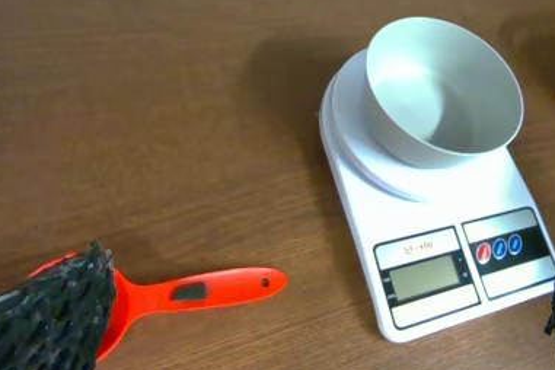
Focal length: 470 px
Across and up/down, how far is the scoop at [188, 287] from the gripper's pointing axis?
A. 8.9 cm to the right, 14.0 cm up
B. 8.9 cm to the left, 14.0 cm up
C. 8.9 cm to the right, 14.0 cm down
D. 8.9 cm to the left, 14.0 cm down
D
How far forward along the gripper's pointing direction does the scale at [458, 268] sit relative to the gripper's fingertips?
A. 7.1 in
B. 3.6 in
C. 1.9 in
A
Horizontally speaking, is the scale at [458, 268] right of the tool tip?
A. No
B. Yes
B
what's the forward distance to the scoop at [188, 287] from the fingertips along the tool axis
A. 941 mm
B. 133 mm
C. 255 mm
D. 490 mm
B
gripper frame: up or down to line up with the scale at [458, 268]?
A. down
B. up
A
